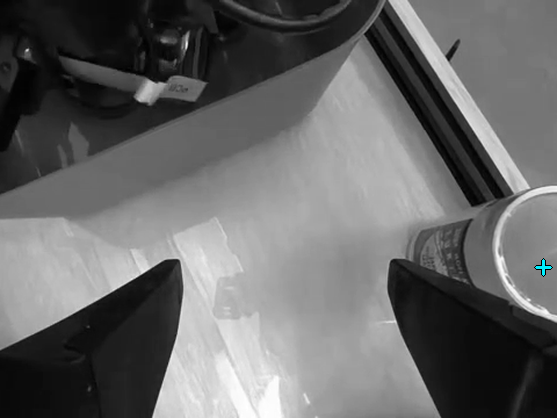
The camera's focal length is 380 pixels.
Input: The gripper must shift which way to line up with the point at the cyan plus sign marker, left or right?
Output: right
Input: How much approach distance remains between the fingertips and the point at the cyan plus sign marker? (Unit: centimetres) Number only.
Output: 5
